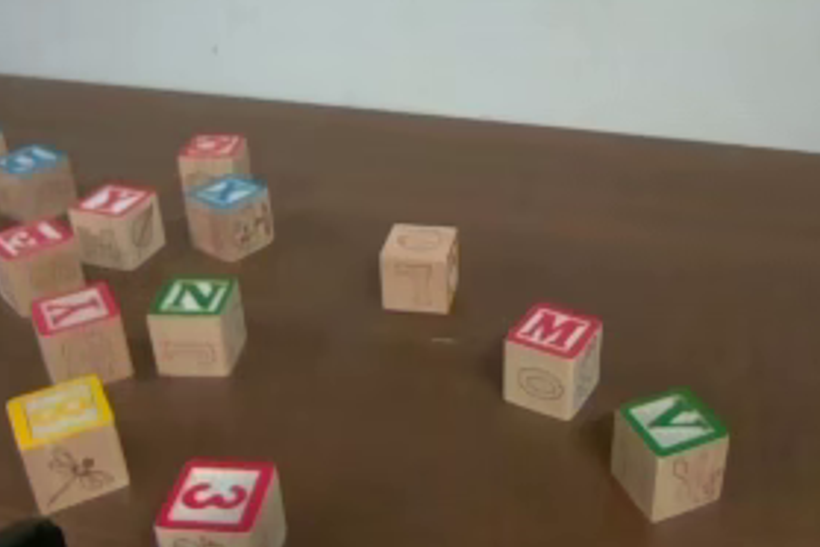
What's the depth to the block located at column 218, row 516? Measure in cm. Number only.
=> 29.0
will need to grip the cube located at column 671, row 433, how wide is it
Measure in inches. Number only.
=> 1.7
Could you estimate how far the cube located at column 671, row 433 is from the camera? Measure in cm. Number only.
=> 32.8
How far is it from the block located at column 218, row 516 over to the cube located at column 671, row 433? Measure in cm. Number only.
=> 14.9
